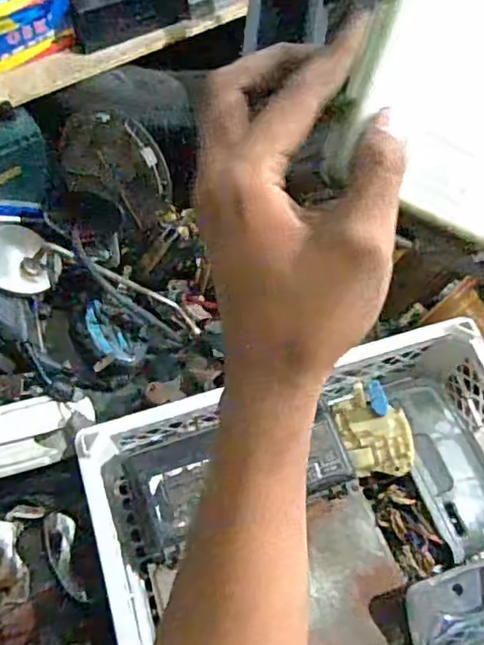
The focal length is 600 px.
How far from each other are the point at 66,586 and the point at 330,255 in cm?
59.0

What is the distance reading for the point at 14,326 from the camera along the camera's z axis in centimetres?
69.7

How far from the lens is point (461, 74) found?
254mm

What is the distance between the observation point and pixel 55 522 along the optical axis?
69.3 centimetres

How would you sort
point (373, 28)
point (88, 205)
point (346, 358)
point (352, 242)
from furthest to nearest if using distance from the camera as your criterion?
point (88, 205) → point (346, 358) → point (373, 28) → point (352, 242)

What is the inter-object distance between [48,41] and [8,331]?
0.338m

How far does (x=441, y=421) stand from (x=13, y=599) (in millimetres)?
507

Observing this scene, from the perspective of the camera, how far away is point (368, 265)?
0.731ft

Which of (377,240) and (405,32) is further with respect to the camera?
(405,32)

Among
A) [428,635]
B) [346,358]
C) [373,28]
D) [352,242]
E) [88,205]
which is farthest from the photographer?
[88,205]

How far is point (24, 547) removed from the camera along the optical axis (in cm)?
64.8

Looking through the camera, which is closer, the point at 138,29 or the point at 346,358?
the point at 346,358

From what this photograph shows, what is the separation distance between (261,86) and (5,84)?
0.537 meters

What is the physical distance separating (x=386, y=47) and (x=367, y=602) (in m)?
0.537

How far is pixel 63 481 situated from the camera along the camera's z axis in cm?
69.9

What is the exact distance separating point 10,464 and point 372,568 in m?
0.407

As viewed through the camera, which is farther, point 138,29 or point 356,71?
point 138,29

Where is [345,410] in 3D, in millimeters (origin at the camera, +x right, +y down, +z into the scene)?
(119, 101, 695)

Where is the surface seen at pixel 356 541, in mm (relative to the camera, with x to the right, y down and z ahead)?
(120, 230, 629)

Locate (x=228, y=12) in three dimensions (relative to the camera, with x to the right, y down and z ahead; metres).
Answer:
(-0.017, -0.394, 0.777)

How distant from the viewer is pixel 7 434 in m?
0.671

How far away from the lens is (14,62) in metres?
0.692

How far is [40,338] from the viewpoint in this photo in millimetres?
716
